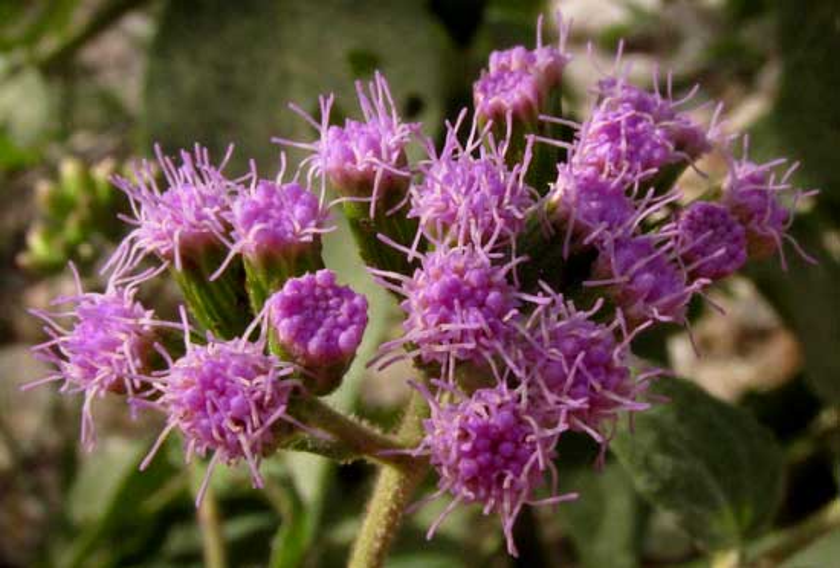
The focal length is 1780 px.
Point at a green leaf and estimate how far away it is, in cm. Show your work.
Pixel: (703, 464)
Opposite edges: (640, 413), (765, 522)
Size in pixels = √((765 − 640)² + (522 − 413)²) = 166 px
Actual size ≈ 1.2 cm
Depth = focal length × actual size / size in pixels = 1780 × 1.2 / 166 = 12.9 cm
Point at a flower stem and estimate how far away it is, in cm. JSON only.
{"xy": [347, 435], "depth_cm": 10.5}
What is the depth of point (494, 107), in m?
0.113
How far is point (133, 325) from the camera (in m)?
0.106
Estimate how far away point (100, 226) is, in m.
0.155
